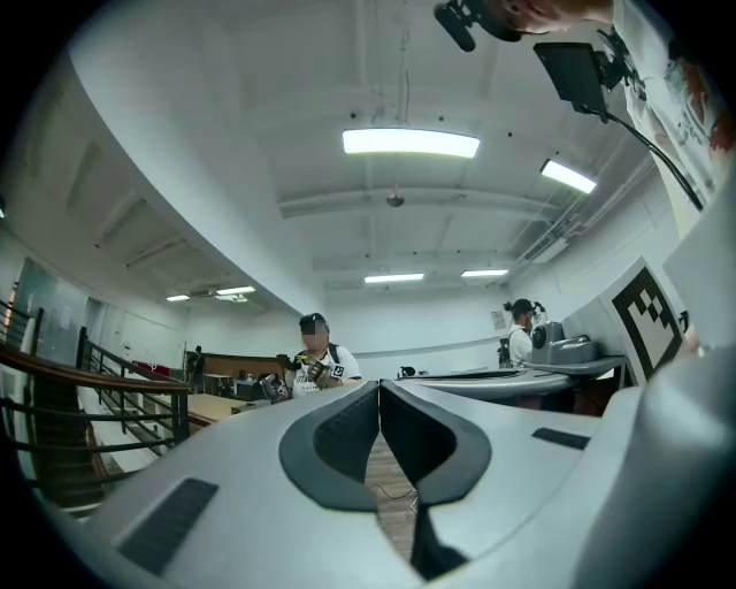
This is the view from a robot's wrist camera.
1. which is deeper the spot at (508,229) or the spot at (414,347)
the spot at (414,347)
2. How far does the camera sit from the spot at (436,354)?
4.42 m
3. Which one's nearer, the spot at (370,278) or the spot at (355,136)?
the spot at (355,136)
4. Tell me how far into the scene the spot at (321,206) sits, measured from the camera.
2.51 m
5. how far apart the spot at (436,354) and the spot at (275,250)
4.41 m
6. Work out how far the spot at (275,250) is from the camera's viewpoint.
2.30 m
